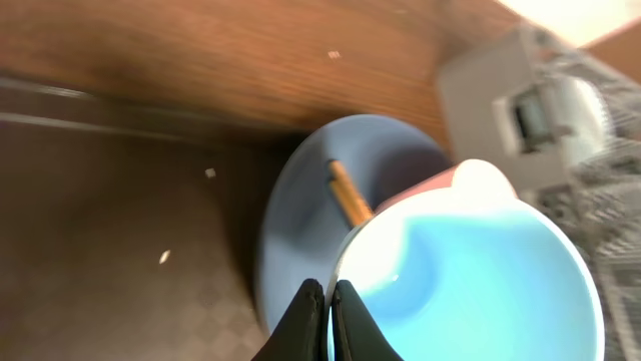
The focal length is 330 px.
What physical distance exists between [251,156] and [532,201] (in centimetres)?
25.8

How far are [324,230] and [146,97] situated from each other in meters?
0.142

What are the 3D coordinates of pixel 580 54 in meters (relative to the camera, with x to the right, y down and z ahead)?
(0.315, -0.155, 0.394)

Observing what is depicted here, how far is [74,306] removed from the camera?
0.489 feet

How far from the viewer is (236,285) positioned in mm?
193

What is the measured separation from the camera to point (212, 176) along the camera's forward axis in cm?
20.1

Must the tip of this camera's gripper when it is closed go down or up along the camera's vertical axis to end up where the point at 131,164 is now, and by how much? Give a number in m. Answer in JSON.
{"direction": "up", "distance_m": 0.043}

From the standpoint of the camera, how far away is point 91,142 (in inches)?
6.66

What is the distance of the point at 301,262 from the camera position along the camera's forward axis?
0.219 meters

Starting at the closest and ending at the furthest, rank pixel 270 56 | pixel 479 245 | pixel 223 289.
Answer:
pixel 479 245, pixel 223 289, pixel 270 56

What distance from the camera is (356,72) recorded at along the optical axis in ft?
1.000

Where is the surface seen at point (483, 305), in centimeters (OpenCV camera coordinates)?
(6.1, 4.7, 12.3)

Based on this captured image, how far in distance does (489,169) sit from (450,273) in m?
0.107

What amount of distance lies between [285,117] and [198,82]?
66mm

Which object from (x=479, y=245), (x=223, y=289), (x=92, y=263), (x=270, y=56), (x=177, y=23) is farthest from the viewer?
(x=270, y=56)

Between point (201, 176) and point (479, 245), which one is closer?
point (479, 245)

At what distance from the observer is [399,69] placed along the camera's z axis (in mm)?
345

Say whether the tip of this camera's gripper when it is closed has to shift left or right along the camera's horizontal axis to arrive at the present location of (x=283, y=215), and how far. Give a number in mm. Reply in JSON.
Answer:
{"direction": "left", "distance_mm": 23}

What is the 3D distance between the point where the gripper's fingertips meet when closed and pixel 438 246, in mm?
61

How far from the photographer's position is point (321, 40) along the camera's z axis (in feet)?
0.948

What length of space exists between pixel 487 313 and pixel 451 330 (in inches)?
0.61

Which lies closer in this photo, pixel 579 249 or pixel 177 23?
pixel 177 23

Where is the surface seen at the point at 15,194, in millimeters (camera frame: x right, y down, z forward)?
(-141, 6, 147)

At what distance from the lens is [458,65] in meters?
0.356

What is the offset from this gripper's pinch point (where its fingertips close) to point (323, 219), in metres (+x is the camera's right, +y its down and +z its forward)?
(0.001, -0.006, 0.142)

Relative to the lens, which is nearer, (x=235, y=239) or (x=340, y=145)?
(x=235, y=239)

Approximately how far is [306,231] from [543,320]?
0.147 meters
